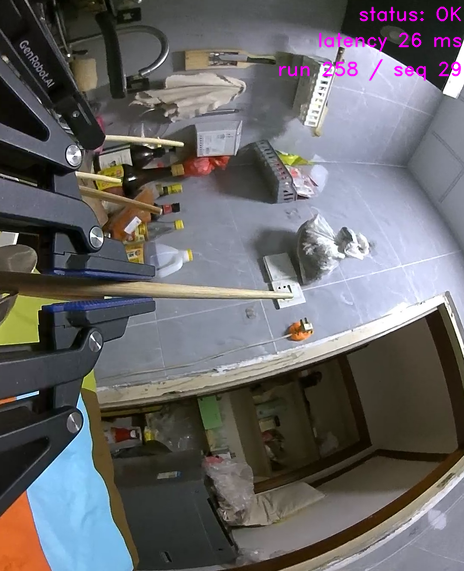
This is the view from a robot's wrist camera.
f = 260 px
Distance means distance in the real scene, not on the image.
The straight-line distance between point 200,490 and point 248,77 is 146.8 cm.
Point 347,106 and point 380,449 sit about 218.4 cm from each other.
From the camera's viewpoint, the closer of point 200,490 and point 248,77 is point 248,77.
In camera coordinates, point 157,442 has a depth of 137.8 cm.
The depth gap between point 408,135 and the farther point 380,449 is 50.0 cm.
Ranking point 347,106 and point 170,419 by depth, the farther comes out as point 170,419.
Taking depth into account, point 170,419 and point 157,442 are 28.9 cm apart.
